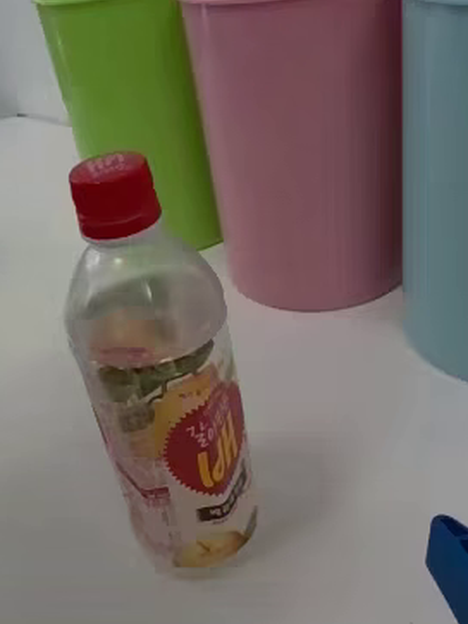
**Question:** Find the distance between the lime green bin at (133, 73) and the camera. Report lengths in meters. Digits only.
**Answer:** 0.512

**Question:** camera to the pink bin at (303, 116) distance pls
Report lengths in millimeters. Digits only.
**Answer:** 429

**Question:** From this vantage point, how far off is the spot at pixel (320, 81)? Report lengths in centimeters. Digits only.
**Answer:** 41.6

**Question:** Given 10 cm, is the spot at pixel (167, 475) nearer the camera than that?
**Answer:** No

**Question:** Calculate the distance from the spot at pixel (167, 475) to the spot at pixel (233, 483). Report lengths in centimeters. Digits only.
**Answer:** 3.7

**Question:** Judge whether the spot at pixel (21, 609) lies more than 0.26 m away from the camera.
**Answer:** Yes

